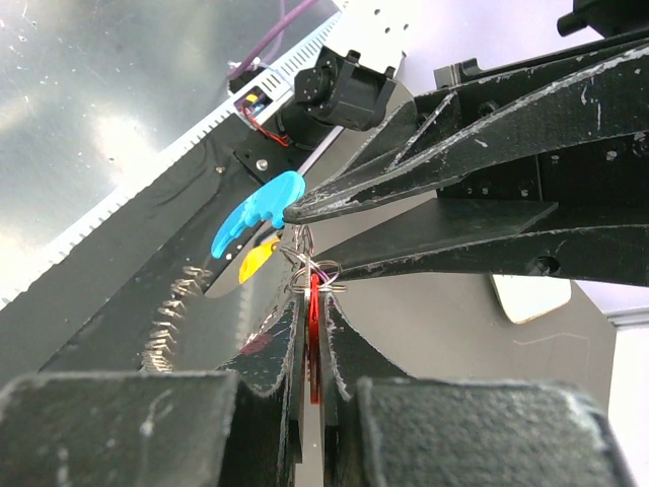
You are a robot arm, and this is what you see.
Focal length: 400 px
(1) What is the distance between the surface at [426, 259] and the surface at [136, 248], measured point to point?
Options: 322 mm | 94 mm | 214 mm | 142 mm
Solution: 322 mm
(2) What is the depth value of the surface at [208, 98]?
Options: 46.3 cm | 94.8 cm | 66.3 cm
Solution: 46.3 cm
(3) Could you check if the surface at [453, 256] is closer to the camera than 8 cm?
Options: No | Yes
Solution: No
